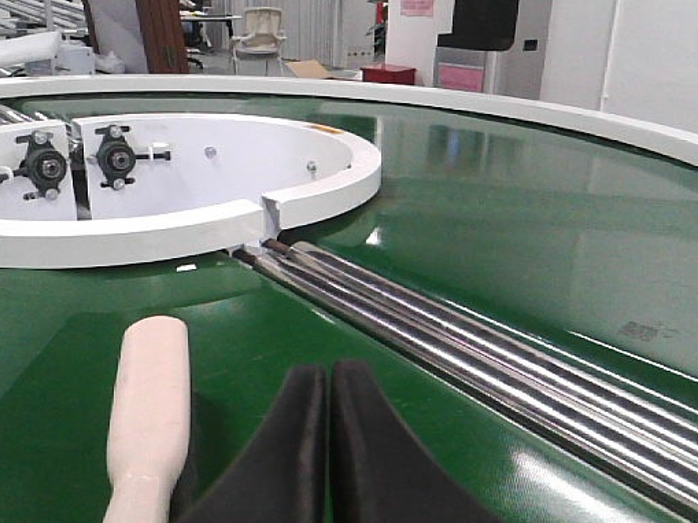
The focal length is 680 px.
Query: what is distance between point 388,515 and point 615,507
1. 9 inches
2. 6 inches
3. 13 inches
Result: 3
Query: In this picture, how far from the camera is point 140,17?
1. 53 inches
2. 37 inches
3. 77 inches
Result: 3
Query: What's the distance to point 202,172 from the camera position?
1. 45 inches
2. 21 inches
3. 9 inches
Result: 1
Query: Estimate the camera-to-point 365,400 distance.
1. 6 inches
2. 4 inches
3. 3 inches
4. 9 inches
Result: 2
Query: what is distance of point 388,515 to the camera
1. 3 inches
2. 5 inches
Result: 1
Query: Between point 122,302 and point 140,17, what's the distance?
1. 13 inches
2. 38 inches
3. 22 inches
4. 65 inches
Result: 4
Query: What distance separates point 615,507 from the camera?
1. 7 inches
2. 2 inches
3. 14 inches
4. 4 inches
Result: 3
